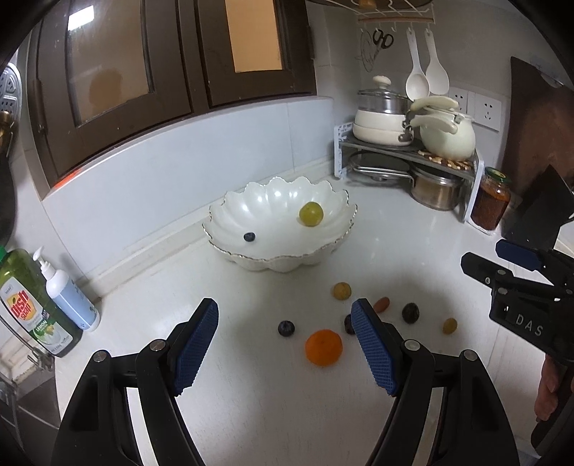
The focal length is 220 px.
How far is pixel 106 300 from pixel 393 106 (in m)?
0.798

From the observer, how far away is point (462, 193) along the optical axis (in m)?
0.446

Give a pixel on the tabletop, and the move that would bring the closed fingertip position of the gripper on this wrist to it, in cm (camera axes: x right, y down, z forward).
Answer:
(250, 412), offset (-3.9, 15.9, 6.7)

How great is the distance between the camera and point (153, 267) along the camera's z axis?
415mm

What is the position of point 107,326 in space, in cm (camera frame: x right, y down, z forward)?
(-33.6, 15.7, 29.4)

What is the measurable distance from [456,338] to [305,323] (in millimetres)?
230

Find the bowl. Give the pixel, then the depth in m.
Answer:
[229,229], 0.444 m

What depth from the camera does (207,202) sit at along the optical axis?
0.467 meters

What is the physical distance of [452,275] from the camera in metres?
0.311

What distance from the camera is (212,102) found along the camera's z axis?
41.5 cm

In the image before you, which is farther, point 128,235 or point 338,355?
point 128,235

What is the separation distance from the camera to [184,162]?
15.35 inches

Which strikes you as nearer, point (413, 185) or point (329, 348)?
point (329, 348)

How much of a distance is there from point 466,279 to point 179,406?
49.4cm

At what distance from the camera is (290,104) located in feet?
1.567

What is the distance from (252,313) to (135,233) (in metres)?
0.296

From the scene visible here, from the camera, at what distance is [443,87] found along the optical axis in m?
0.331

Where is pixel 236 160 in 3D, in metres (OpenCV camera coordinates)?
(-0.108, -0.187, 0.466)

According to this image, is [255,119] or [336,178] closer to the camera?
[255,119]
